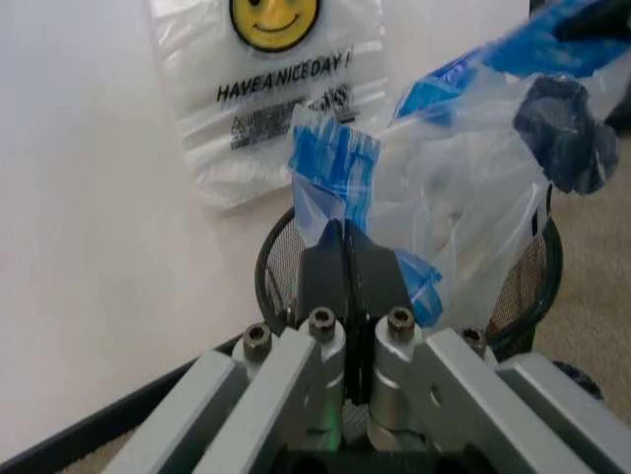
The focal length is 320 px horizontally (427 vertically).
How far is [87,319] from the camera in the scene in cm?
47.1

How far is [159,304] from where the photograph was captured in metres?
0.502

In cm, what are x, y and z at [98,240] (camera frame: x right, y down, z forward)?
(-30.6, 0.0, 44.8)

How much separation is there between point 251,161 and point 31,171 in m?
0.277

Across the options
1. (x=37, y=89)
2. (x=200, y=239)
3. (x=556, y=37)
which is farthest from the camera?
(x=200, y=239)

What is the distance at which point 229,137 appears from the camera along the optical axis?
0.446m

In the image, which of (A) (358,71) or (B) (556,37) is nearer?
(B) (556,37)

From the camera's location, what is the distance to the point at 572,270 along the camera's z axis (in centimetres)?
58.3

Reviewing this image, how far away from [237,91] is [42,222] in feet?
0.949

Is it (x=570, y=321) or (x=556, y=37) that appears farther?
(x=570, y=321)

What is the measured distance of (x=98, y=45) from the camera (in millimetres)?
392

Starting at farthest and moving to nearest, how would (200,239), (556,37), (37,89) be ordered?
(200,239)
(37,89)
(556,37)

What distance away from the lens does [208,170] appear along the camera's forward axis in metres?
0.440

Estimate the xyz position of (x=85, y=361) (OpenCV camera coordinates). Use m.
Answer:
(-0.352, 0.140, 0.486)

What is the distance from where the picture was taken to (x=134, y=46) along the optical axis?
0.406 metres

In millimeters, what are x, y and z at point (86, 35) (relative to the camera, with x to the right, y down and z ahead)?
(-279, -187, 385)

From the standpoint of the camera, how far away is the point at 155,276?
1.606 ft

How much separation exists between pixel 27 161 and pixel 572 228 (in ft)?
3.087

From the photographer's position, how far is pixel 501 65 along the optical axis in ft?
0.767

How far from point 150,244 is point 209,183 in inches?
4.84

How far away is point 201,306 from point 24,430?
291 millimetres

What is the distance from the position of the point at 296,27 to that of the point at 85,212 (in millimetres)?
350
